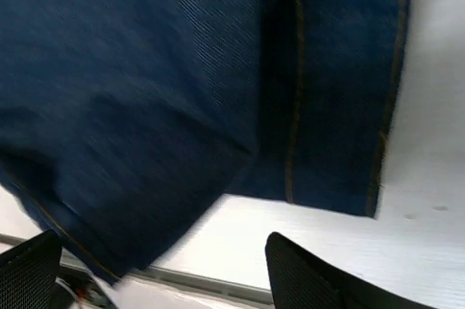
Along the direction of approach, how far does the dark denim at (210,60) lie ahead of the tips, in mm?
33 mm.
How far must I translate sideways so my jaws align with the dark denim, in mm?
Right by 17 mm.
